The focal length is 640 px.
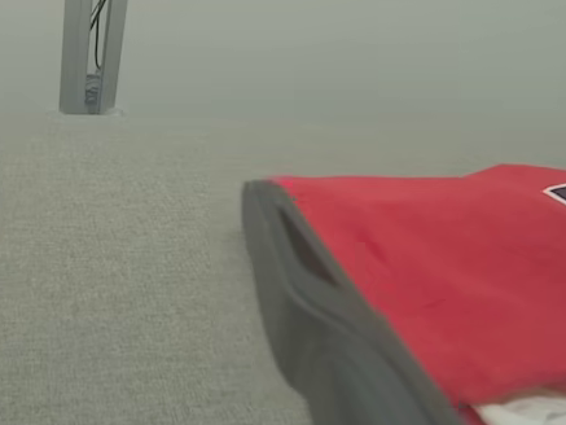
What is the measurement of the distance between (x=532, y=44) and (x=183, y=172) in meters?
0.676

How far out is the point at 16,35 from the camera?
652mm

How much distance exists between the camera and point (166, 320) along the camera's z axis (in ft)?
0.903

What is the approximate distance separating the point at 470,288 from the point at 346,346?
22.7 cm

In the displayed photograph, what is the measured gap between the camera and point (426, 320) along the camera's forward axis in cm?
27.8

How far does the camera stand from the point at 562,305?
0.306m

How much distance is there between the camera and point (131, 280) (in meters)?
0.291

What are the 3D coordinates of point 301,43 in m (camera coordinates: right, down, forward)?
(0.022, -0.208, 0.796)

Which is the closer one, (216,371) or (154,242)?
(216,371)

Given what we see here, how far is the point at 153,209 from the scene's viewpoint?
0.347 m

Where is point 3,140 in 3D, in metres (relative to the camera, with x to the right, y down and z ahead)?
(-0.179, -0.046, 0.386)

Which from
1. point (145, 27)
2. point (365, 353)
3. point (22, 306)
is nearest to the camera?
point (365, 353)

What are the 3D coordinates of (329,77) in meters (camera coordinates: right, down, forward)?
(0.058, -0.173, 0.837)

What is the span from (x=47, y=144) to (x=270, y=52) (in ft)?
1.467

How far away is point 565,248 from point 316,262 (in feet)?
0.864

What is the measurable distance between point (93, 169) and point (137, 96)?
0.408 m

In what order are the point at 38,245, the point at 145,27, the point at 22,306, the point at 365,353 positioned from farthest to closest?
the point at 145,27 > the point at 38,245 > the point at 22,306 > the point at 365,353

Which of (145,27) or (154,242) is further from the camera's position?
(145,27)

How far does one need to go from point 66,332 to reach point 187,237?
9.3 centimetres

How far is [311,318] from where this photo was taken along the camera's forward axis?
8.2cm

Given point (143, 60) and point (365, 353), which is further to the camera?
point (143, 60)

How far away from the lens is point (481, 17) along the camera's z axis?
2.834 ft

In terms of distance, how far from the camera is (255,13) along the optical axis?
0.754 meters
